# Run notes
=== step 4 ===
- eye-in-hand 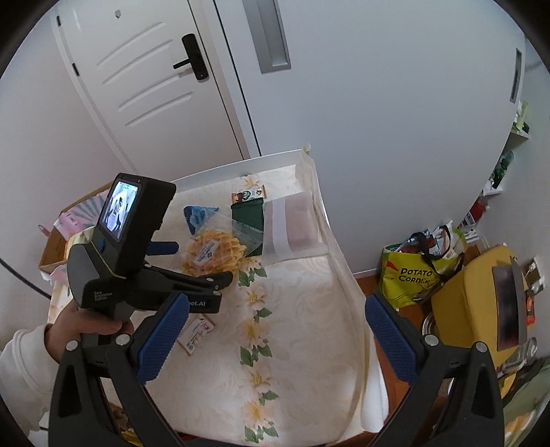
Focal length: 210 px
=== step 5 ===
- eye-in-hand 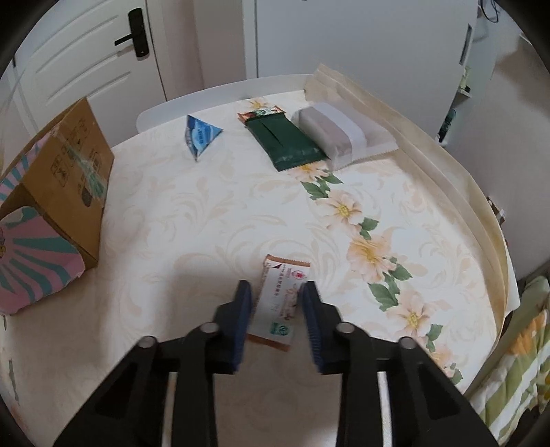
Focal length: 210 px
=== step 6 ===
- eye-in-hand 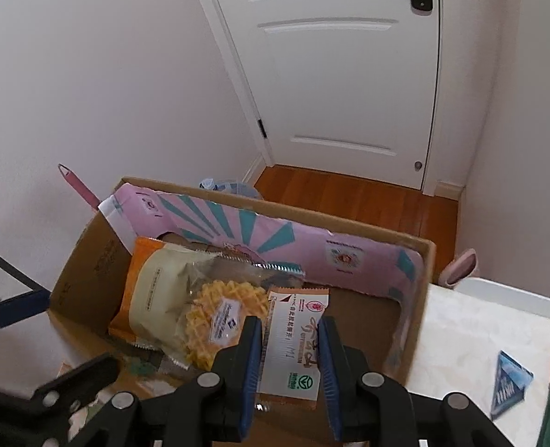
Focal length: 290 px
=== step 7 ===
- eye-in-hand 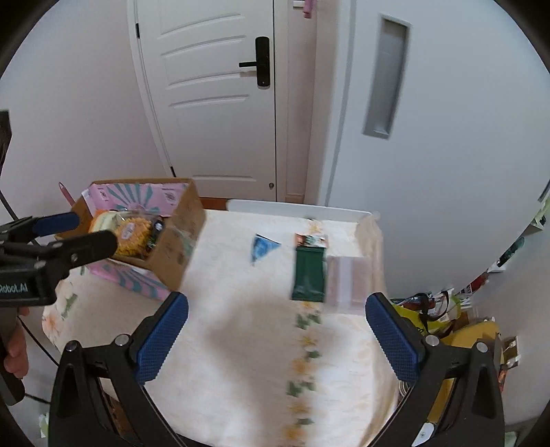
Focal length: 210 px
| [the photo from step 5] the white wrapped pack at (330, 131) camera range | 17.6 centimeters |
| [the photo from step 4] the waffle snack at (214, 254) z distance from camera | 25.6 centimeters |
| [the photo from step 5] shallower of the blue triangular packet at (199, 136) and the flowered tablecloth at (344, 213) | the flowered tablecloth |
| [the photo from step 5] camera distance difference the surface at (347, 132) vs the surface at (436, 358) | 7.3 centimeters |
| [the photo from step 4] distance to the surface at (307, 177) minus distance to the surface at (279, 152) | -7.4 centimeters |
